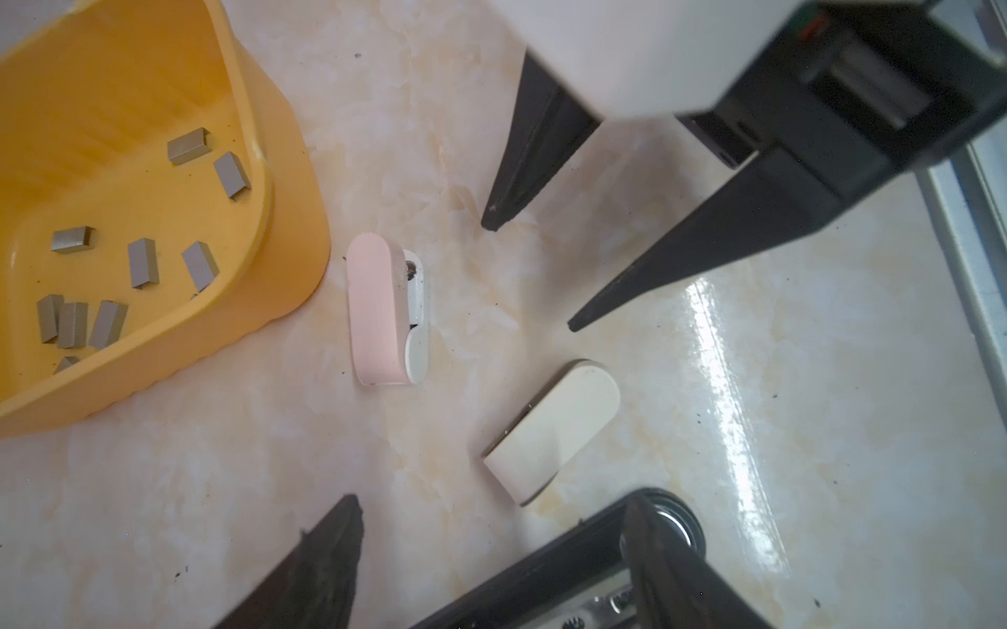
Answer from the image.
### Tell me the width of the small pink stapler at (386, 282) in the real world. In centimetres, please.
3.8 cm

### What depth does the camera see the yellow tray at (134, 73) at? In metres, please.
0.195 m

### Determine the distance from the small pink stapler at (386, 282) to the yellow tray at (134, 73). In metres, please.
0.193 m

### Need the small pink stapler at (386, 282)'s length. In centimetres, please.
6.0 cm

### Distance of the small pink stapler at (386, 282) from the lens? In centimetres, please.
15.4 cm

